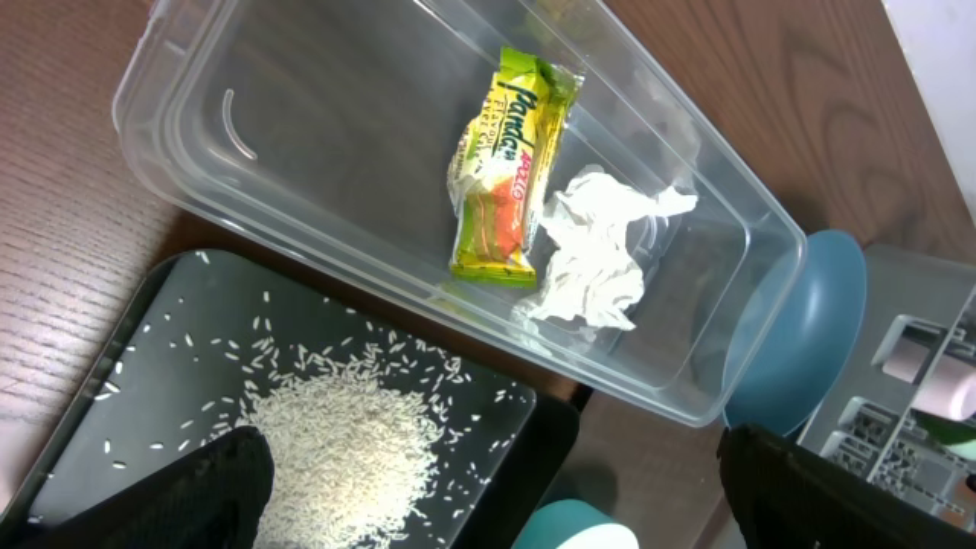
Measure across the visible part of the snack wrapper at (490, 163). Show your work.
Actual size ~ 5.2 cm
Endpoints: (454, 156), (548, 176)
Size in the image = sqrt((548 - 454)**2 + (176 - 156)**2) = 96 px
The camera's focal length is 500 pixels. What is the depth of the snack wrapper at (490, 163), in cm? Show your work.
Depth = focal length * actual size / size in the image = 500 * 5.2 / 96 = 27.1 cm
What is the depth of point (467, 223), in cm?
26.2
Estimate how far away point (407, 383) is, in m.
0.31
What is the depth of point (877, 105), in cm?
48.1
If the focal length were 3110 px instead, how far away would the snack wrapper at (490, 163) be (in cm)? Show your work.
Depth = focal length * actual size / size in the image = 3110 * 5.2 / 96 = 168.5 cm
